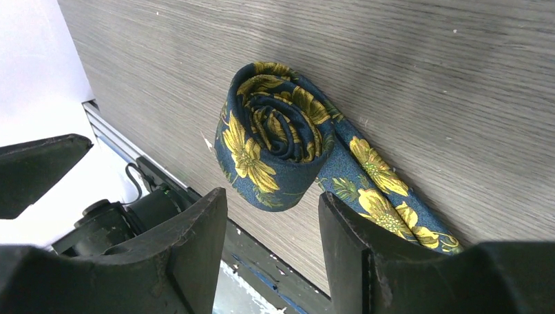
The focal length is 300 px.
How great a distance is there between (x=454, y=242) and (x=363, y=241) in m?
0.108

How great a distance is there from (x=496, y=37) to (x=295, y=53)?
0.102 m

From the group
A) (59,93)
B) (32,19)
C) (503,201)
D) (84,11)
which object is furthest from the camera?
(59,93)

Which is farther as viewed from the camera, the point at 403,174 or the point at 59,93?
the point at 59,93

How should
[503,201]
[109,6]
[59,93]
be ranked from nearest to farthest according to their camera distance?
[503,201] < [109,6] < [59,93]

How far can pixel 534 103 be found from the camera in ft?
0.379

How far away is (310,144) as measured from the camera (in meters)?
0.164

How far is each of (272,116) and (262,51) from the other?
59 millimetres

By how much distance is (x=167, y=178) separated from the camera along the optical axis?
0.437 metres

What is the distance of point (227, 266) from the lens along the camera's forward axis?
43.5 centimetres

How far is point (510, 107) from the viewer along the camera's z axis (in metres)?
0.121

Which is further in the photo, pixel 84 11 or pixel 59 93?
pixel 59 93

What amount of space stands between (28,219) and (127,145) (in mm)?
286

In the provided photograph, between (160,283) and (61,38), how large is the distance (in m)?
0.586

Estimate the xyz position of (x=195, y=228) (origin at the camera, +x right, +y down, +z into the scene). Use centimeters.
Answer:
(-2.5, 2.2, 9.2)

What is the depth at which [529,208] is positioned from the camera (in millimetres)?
133

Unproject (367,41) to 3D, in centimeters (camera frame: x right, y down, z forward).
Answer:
(4.5, -5.8, 14.9)

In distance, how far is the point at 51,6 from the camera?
46.4 centimetres

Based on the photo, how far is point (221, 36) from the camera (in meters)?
0.221

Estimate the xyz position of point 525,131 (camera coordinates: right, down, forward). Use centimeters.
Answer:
(10.2, -1.0, 12.2)

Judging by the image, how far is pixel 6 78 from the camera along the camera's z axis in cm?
46.4

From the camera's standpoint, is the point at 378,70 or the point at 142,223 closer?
the point at 378,70

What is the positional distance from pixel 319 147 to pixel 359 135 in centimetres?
2.6
